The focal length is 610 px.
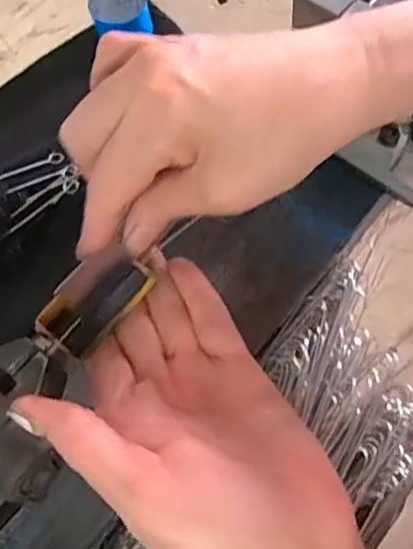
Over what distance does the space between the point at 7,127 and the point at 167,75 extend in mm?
327

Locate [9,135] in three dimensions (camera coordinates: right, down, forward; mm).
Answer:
(-160, -113, 489)

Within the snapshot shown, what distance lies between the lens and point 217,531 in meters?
0.215

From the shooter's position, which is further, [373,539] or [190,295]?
[373,539]

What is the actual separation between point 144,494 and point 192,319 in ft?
0.282

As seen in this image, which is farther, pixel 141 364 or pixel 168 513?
pixel 141 364

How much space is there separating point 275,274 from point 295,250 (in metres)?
0.022

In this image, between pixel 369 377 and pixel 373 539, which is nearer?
pixel 373 539

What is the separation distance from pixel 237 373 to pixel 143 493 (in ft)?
0.237

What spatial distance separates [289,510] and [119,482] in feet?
0.206

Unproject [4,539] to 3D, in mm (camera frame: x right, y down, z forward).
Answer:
(-110, 144, 347)

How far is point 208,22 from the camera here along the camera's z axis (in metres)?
0.540

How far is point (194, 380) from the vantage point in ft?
0.875

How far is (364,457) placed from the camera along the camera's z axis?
371 mm

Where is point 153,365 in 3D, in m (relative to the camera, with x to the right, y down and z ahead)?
(-0.023, 0.040, 0.270)

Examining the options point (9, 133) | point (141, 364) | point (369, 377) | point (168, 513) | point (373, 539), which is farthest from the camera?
point (9, 133)

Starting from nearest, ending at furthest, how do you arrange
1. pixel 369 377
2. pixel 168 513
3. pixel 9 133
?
pixel 168 513 → pixel 369 377 → pixel 9 133

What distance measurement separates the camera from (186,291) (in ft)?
0.937

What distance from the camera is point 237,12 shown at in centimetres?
54.0

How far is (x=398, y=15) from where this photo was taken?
231 mm

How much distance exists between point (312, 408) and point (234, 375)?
12.4 cm

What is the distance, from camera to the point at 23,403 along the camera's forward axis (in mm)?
229

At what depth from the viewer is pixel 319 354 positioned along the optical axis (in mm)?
393
